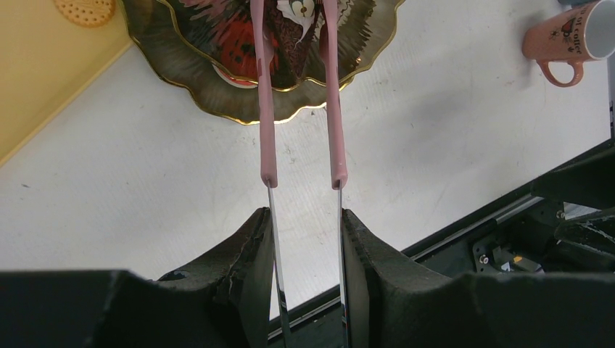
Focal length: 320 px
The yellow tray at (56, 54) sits 0.308 m from the gripper's fingertips.
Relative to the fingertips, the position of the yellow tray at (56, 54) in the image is higher.
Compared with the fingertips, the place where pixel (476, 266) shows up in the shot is lower.
